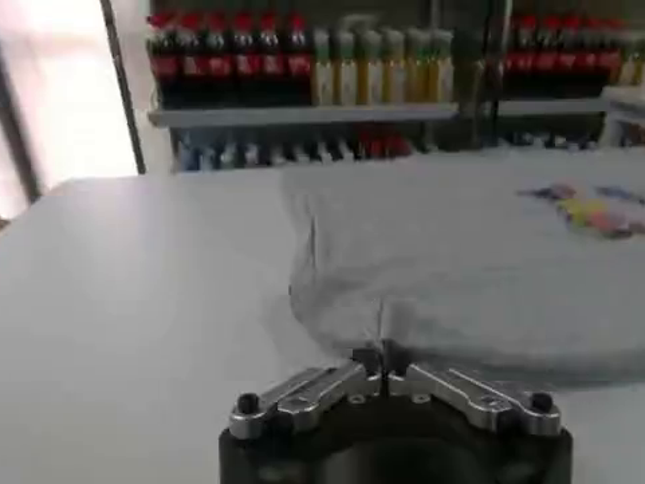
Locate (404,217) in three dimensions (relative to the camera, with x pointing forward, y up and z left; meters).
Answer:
(0.428, 0.023, -0.080)

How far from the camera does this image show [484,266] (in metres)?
0.34

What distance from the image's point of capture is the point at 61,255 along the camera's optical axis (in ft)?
1.25

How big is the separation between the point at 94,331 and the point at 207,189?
246 millimetres

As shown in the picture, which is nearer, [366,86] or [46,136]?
[366,86]

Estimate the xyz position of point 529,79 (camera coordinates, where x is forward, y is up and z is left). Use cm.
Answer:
(132.9, 50.4, -64.2)

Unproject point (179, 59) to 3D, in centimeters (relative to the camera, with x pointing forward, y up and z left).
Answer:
(118.5, 47.9, 37.5)

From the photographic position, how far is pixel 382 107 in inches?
49.74

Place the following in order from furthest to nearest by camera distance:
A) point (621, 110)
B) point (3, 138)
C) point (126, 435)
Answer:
point (3, 138) > point (621, 110) > point (126, 435)

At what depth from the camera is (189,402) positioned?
0.774 ft

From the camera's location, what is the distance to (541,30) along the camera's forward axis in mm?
1277

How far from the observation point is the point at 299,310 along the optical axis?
0.990ft

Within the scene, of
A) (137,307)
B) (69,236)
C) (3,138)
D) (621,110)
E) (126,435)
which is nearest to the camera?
(126,435)

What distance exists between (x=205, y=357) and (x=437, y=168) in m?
0.40

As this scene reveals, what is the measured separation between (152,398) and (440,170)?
1.403ft

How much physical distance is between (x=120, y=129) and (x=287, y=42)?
36.92 inches

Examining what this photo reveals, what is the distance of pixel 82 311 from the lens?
0.31m

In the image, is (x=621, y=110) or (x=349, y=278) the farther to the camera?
(x=621, y=110)

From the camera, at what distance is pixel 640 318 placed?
27.5cm

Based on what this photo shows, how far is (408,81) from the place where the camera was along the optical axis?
4.191 ft

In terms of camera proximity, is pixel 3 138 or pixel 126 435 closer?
pixel 126 435

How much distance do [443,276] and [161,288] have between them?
21.0 cm

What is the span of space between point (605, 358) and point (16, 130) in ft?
6.79
